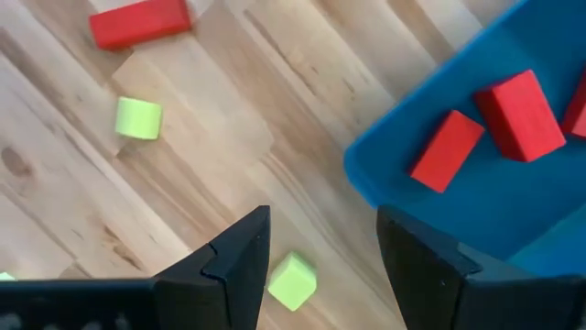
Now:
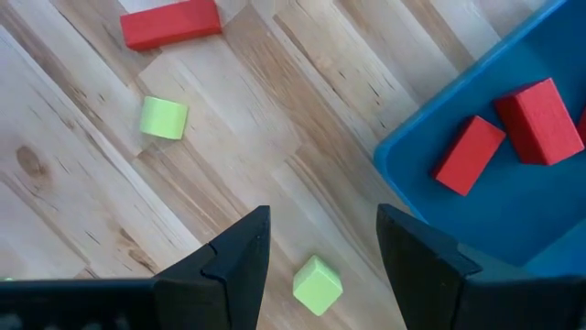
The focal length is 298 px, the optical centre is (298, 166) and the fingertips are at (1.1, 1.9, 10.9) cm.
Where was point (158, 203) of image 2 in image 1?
[139, 202]
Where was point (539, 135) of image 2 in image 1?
[519, 130]
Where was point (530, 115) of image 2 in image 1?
[510, 108]
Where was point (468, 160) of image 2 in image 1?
[444, 157]
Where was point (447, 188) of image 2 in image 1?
[423, 185]
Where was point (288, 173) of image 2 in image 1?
[263, 171]
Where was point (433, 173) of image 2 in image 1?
[409, 170]
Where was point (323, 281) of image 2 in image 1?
[298, 276]
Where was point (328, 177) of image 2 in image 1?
[303, 174]
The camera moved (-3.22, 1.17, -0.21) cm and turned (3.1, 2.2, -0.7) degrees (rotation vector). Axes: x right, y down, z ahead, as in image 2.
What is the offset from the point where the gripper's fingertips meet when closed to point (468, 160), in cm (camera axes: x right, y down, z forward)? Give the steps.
Match in image 1: (444, 157)
Lens distortion: small
Without the rotation = (444, 157) rotated by (-3.1, -2.2, 0.7) degrees = (430, 175)
Parallax in x = 430 − 468 = -38 px
Pixels from centre = 430 − 298 = 132 px
Depth = (focal length × move right − pixels from centre × move ahead) ÷ parallax = (298 × (-3.22) − 132 × (-0.21)) ÷ (-38) = (-959.56 − (-27.72)) ÷ (-38) = -931.84 ÷ (-38) = 24.5 cm
Right of the camera ≈ 14.1 cm
Down from the camera ≈ -0.4 cm
From the fingertips = (right, down, depth) − fingertips = (14.1, -0.4, 24.5) − (1.1, 1.9, 10.9) = (13.0, -2.3, 13.6) cm
Would the fingertips close on that exact spot? no
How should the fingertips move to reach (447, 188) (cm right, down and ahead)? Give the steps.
Match in image 1: (423, 185)
Lens distortion: small
Without the rotation = (423, 185) rotated by (-3.1, -2.2, 0.7) degrees = (410, 202)
Parallax in x = 410 − 447 = -37 px
Pixels from centre = 410 − 298 = 112 px
Depth = (focal length × move right − pixels from centre × move ahead) ÷ parallax = (298 × (-3.22) − 112 × (-0.21)) ÷ (-37) = (-959.56 − (-23.52)) ÷ (-37) = -936.04 ÷ (-37) = 25.3 cm
Right of the camera = (x − centre x) × depth ÷ focal length = (447 − 298) × 25.3 ÷ 298 = 12.7 cm
Down from the camera = (y − centre y) × depth ÷ focal length = (188 − 166) × 25.3 ÷ 298 = 1.9 cm
From the fingertips = (right, down, depth) − fingertips = (12.7, 1.9, 25.3) − (1.1, 1.9, 10.9) = (11.6, 0.0, 14.4) cm
Would the fingertips close on that exact spot? no
